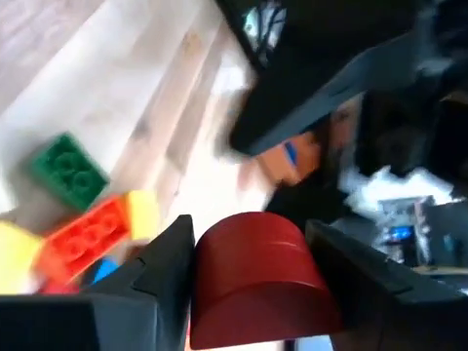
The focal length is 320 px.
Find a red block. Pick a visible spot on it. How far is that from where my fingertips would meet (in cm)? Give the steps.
Where the fingertips would meet: pixel (255, 232), depth ≈ 10.9 cm
Red block: pixel (84, 240), depth ≈ 21.2 cm
Forward = object depth - fingertip depth = 21.2 - 10.9 = 10.3 cm
Right of the fingertips ≈ -10.5 cm
Down from the fingertips ≈ 2.3 cm
Total distance = sqrt(forward^2 + right^2 + down^2) = sqrt(10.3^2 + (-10.5)^2 + 2.3^2) = 14.9 cm
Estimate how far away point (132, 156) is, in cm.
28.9
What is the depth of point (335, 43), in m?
0.122
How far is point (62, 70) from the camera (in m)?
0.242
